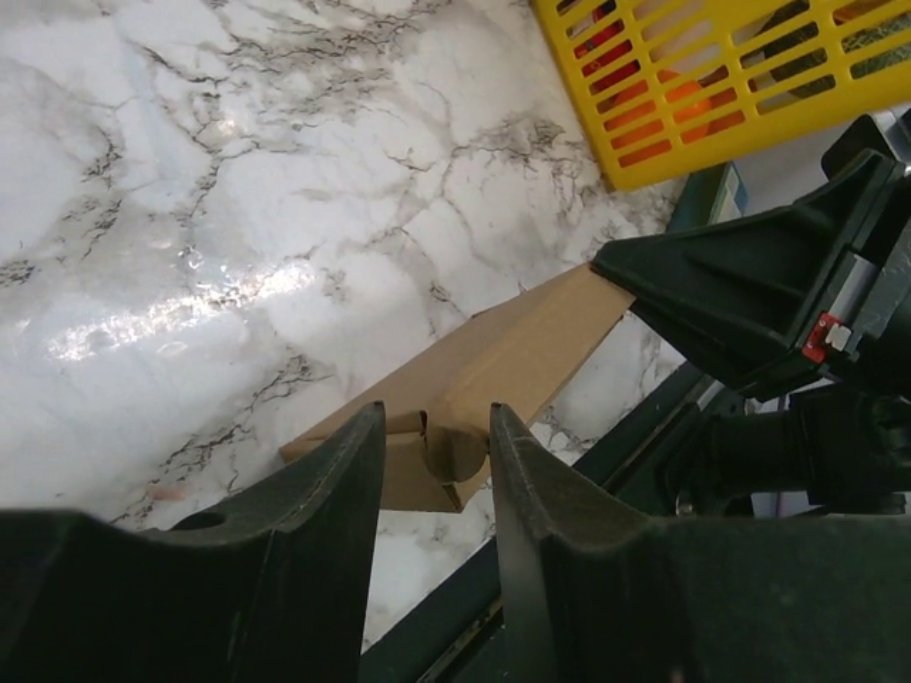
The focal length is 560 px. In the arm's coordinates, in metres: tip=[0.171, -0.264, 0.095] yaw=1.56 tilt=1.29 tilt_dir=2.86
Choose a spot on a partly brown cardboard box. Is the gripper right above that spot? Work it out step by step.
Partly brown cardboard box: at (520, 349)
Where the gripper would land: (409, 424)
Offset right in the picture ≈ 0.041 m
Offset up in the picture ≈ 0.029 m
Picture right, in the arm's axes = (cos(yaw), sin(yaw)) = (cos(1.56), sin(1.56)) = (0.011, 1.000)
Picture up, in the arm's axes = (-sin(yaw), cos(yaw)) = (-1.000, 0.011)
Move = offset right · picture right + offset up · picture up = 0.041 · (0.011, 1.000) + 0.029 · (-1.000, 0.011) = (-0.029, 0.041) m
New position = tip + move = (0.171, -0.264) + (-0.029, 0.041) = (0.142, -0.223) m
Length of the move = √((-0.029)² + 0.041²) = 0.050 m
Lined up (within 0.02 m)? 0.050 ≥ 0.02, so no
